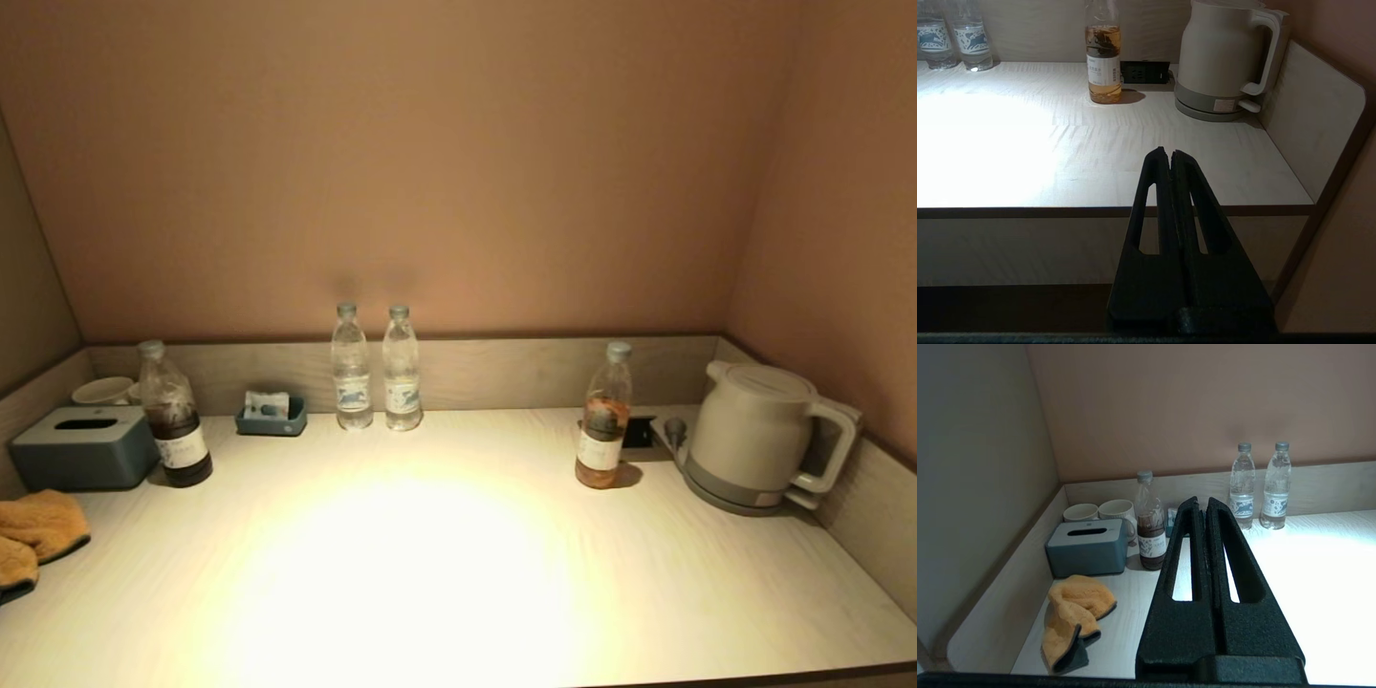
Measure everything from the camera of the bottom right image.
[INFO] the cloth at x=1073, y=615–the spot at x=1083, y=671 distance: 0.09 metres
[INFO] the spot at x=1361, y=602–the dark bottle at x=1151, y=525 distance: 0.44 metres
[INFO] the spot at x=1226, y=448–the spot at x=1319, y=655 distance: 0.53 metres
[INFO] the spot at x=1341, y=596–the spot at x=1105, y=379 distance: 0.69 metres
